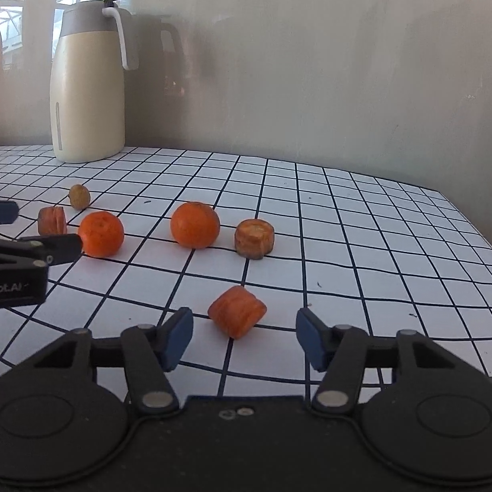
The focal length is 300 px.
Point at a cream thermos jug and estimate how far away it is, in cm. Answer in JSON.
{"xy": [98, 43], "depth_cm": 34.2}
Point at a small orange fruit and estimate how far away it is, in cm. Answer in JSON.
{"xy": [194, 220], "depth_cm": 24.7}
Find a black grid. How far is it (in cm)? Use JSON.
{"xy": [378, 256], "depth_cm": 28.1}
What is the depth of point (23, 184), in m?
0.353
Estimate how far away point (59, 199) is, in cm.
32.1
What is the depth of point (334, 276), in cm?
24.8
